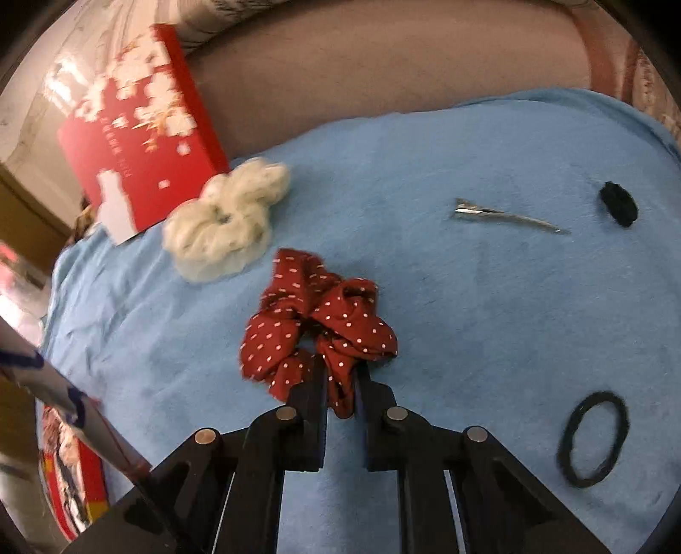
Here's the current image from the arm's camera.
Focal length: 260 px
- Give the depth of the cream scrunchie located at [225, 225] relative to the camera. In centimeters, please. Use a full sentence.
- Looking through the camera, the cream scrunchie located at [225, 225] is about 18.5 centimeters away.
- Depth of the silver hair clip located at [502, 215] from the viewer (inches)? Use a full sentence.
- Along the camera's viewing axis, the silver hair clip located at [502, 215] is 5.4 inches out.
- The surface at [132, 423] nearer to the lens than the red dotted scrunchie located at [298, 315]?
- no
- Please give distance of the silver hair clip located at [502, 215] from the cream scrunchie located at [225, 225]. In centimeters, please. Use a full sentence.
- The distance separating the silver hair clip located at [502, 215] and the cream scrunchie located at [225, 225] is roughly 19.8 centimeters.
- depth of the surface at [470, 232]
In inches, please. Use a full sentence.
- Measured from the camera, the surface at [470, 232] is 5.6 inches away.
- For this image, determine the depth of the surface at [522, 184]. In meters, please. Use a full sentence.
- The depth of the surface at [522, 184] is 0.145 meters.
